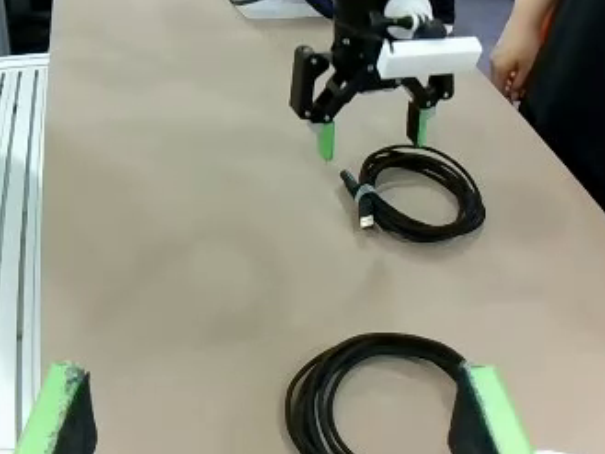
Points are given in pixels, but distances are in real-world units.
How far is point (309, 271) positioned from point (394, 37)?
0.221 meters

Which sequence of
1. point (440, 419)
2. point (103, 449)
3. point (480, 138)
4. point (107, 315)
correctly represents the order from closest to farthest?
point (103, 449) < point (440, 419) < point (107, 315) < point (480, 138)

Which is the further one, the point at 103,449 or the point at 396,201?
the point at 396,201

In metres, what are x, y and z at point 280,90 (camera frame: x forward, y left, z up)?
(0.808, 0.026, 0.167)

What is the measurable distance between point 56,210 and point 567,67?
27.61 inches

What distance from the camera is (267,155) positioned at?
2.322ft

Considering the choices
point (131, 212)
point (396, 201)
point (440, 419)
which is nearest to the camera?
point (440, 419)

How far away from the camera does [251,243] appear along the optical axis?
0.607m

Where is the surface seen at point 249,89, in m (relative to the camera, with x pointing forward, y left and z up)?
(0.806, 0.065, 0.170)

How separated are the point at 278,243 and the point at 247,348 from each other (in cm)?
12.5

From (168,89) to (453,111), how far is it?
0.358 meters

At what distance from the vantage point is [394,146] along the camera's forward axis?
720 millimetres

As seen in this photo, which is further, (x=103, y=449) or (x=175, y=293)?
(x=175, y=293)

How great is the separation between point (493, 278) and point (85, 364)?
373mm

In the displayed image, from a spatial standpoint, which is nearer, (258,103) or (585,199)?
(585,199)

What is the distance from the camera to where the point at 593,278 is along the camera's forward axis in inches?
24.57

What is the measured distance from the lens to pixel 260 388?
49.2 cm

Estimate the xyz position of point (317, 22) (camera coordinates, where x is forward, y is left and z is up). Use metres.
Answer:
(0.971, -0.025, 0.307)

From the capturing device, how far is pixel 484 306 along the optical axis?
58.2cm

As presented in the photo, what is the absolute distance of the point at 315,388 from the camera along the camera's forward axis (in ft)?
1.594

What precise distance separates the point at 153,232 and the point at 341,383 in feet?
0.739

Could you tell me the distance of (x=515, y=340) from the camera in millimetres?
554

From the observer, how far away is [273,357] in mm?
516
